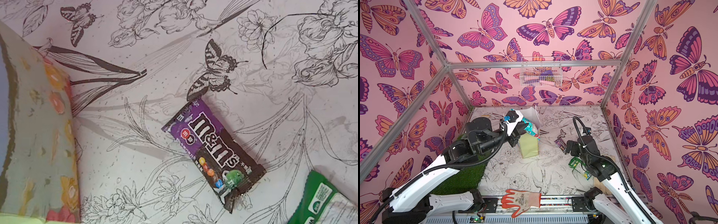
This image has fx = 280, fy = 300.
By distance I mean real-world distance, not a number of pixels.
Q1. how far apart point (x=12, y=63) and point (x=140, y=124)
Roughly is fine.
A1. 15 centimetres

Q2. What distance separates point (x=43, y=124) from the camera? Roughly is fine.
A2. 32 centimetres

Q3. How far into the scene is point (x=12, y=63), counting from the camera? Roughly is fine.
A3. 30 centimetres

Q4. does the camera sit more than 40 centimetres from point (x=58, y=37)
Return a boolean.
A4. true

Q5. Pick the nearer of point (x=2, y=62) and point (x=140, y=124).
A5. point (x=2, y=62)

